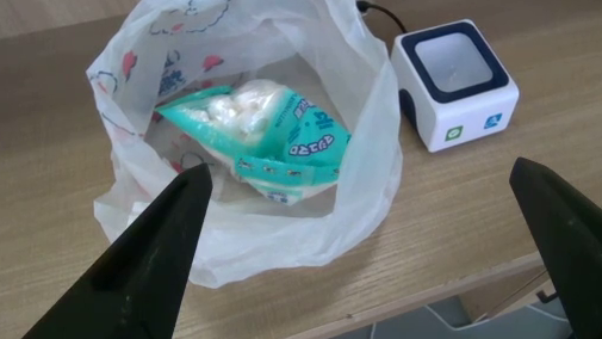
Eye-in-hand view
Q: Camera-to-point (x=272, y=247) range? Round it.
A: ~10in.
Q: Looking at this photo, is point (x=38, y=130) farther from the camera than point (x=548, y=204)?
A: Yes.
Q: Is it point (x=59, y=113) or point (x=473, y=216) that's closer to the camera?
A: Point (x=473, y=216).
